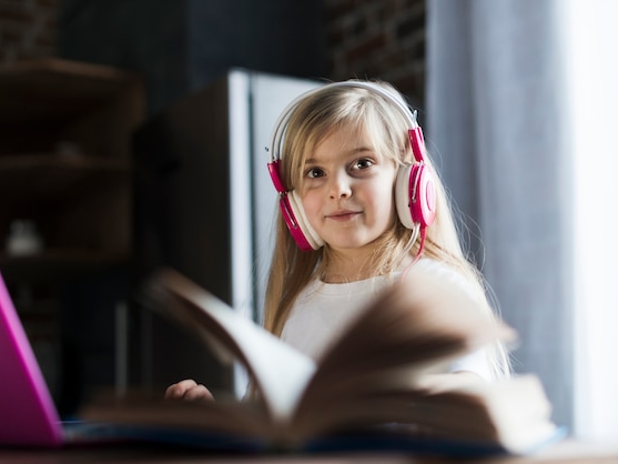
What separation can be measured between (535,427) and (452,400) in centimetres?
5

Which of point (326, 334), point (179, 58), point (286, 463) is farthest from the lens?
point (179, 58)

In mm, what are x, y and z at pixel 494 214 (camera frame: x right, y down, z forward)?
(395, -37, 1929)

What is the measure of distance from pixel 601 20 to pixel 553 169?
0.29m

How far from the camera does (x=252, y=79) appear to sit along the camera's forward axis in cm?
205

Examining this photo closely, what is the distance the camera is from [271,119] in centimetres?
206

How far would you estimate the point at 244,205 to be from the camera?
199 cm

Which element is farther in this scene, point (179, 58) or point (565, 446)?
point (179, 58)

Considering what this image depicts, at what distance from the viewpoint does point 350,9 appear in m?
2.70

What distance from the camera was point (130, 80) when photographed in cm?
276

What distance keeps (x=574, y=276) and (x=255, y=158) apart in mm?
733

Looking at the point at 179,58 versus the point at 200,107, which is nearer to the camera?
the point at 200,107

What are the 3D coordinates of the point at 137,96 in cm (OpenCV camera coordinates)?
(-53, -42, 276)

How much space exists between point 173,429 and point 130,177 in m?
2.33

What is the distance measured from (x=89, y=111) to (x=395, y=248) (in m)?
2.25

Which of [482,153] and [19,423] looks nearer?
[19,423]

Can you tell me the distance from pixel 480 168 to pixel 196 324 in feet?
5.24

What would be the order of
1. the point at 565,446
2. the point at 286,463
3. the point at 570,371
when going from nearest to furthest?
1. the point at 286,463
2. the point at 565,446
3. the point at 570,371

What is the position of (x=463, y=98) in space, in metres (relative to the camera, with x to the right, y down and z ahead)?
(0.36, -0.31, 2.09)

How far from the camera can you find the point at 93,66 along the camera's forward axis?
2.97 meters

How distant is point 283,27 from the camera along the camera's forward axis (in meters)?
2.74

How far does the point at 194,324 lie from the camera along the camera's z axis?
1.53 feet

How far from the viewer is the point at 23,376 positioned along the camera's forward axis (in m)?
0.46
